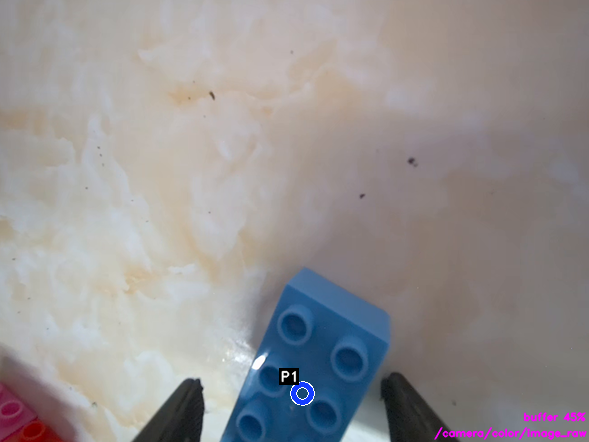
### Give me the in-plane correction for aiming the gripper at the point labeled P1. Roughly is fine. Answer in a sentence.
Slide 2 mm right and 10 mm up.

